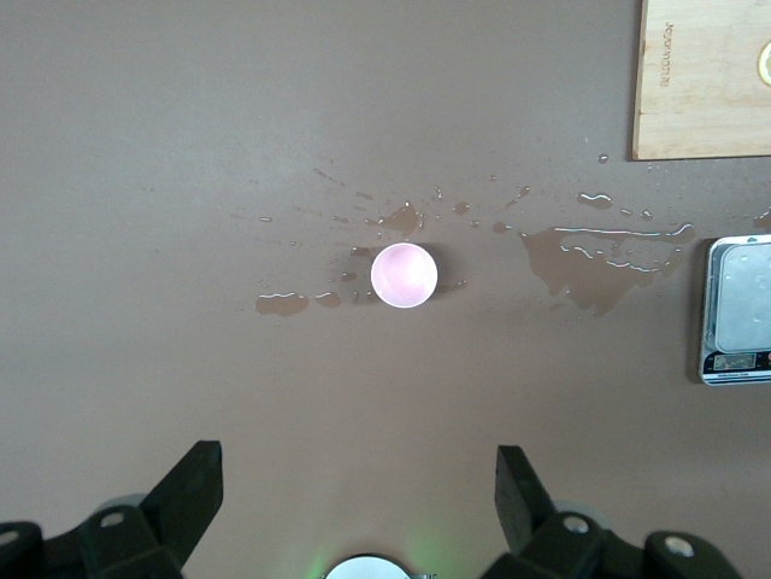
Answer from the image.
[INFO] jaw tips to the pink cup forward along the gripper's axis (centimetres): 42
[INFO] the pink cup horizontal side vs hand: right
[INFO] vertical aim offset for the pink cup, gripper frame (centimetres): up by 5
